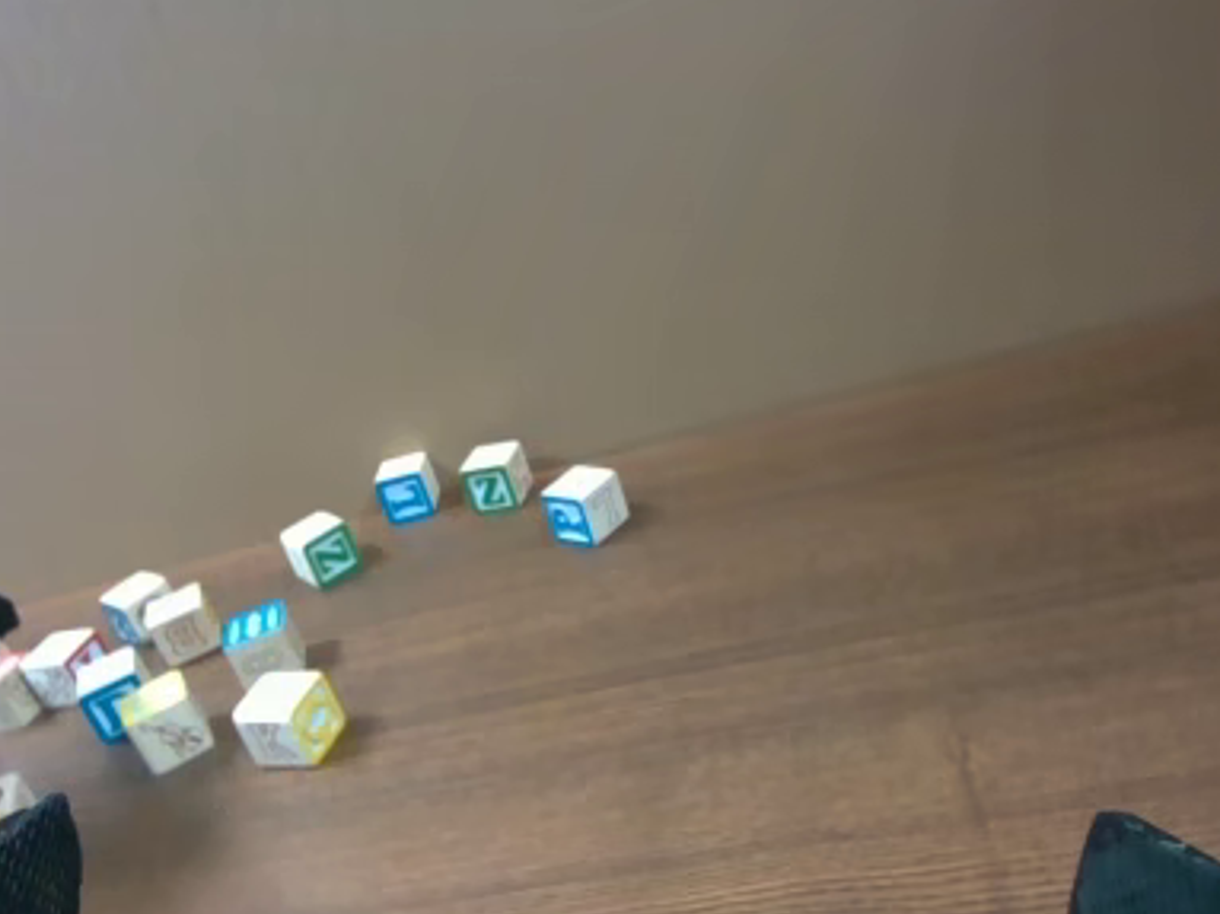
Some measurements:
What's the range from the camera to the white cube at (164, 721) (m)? It's about 0.460 m away.
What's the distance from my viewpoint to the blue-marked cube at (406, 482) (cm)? It's about 62.0 cm away.
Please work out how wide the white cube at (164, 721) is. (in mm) About 34 mm across.
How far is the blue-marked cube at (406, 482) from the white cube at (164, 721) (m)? My estimate is 0.209 m.
